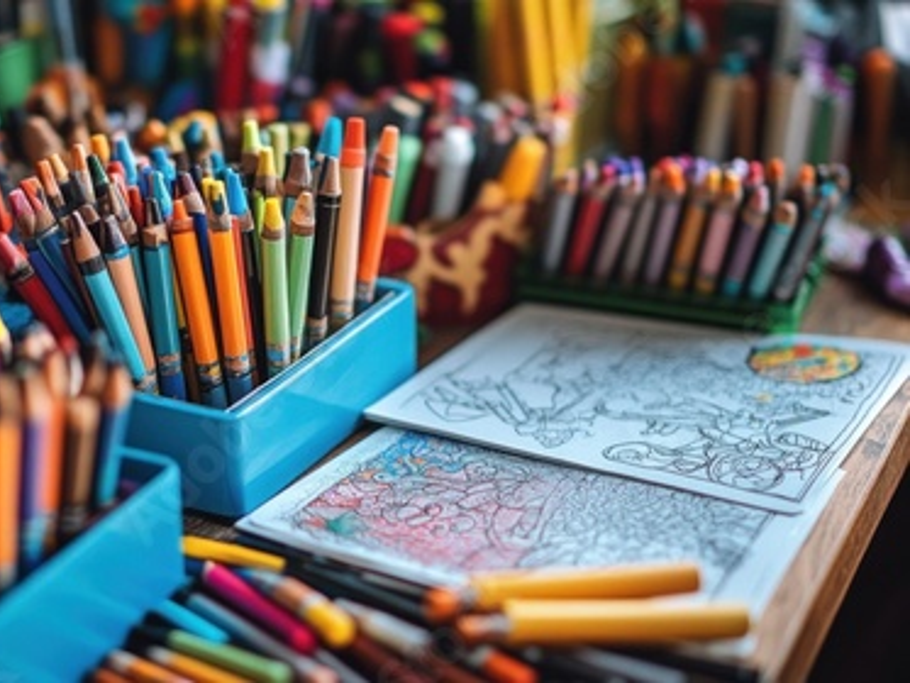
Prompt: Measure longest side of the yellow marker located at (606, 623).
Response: 11.1 cm

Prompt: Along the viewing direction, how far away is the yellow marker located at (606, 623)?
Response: 77.5 cm

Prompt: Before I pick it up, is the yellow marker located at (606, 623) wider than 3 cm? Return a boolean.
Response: false

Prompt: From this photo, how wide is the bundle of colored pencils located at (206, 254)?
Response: 16.8 cm

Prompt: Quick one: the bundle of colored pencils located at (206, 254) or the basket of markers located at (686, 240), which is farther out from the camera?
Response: the basket of markers

